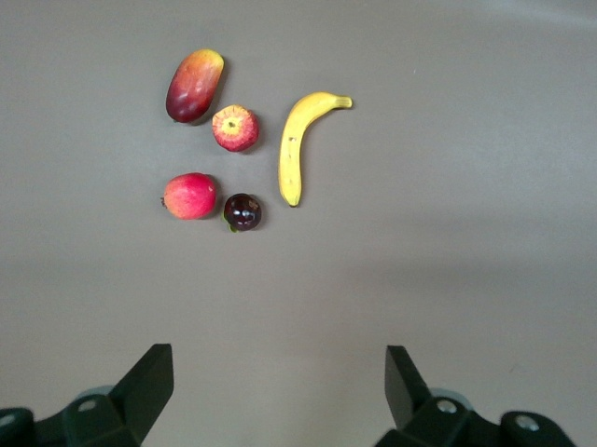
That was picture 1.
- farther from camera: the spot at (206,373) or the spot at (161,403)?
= spot at (206,373)
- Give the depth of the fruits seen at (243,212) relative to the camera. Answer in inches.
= 22.1
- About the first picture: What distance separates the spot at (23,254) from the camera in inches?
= 25.5
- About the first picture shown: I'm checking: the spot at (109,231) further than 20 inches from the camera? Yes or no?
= Yes
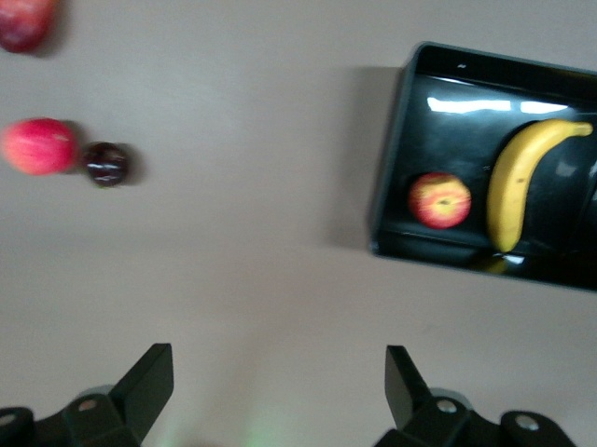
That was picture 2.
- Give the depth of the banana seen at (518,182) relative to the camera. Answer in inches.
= 18.3
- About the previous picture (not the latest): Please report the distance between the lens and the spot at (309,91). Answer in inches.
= 22.9
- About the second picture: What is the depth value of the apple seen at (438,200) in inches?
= 17.7
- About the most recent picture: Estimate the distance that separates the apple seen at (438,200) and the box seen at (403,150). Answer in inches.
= 3.7
